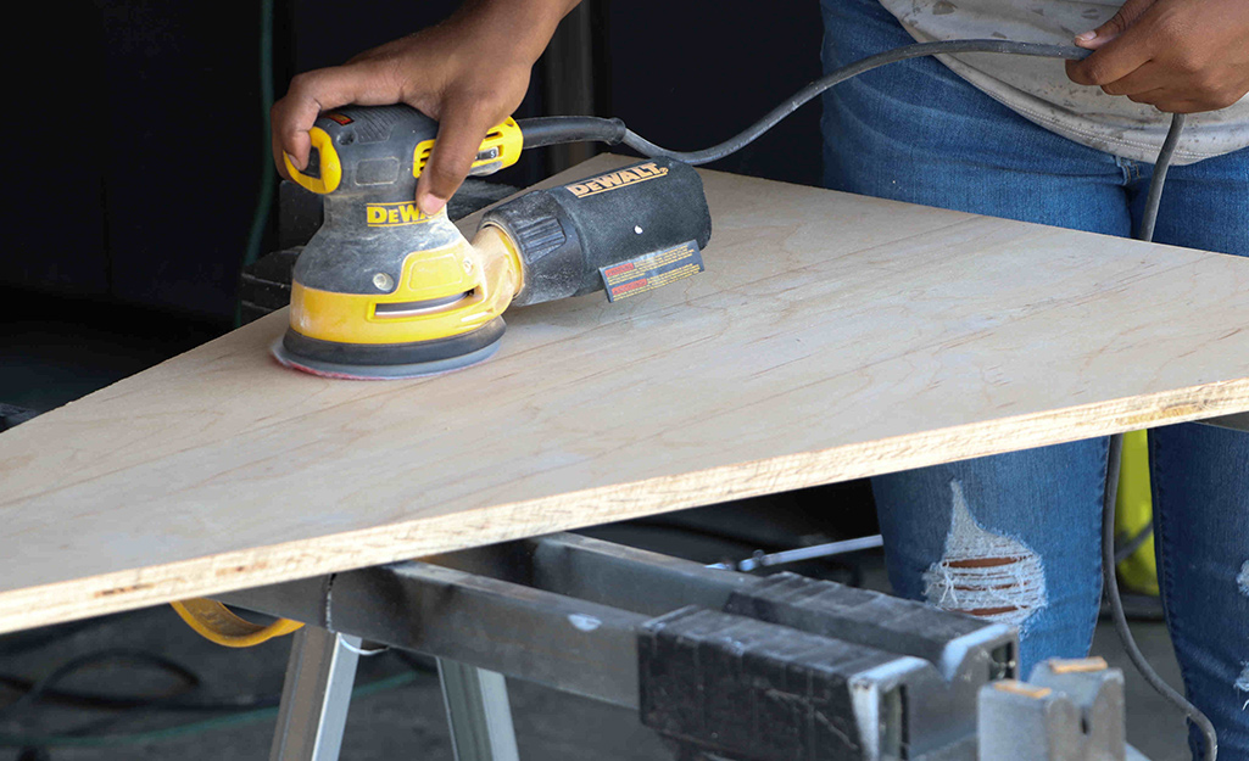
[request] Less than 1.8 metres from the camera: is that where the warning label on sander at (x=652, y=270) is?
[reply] yes
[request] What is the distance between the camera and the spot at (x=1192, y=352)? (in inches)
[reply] 41.1 inches
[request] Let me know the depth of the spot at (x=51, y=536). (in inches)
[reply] 35.6 inches
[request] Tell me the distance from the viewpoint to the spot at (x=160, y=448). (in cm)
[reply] 98.2 centimetres
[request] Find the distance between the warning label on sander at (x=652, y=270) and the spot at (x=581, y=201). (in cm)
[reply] 5.5 centimetres
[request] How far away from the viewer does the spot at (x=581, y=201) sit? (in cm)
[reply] 113.9 centimetres
